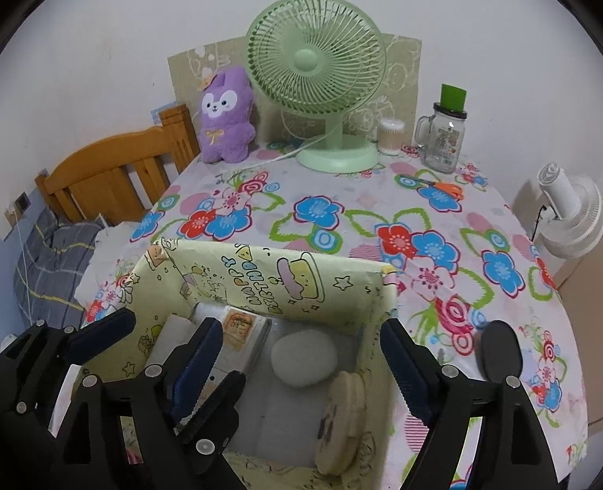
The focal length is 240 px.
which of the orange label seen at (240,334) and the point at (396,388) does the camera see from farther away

The orange label seen at (240,334)

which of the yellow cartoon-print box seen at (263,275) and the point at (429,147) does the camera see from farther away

The point at (429,147)

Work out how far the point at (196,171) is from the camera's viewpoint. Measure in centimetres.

48.9 centimetres

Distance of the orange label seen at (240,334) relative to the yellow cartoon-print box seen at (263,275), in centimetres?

6.0 centimetres

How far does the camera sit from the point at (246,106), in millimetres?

443 millimetres

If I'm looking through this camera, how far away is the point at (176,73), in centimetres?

43.2 centimetres

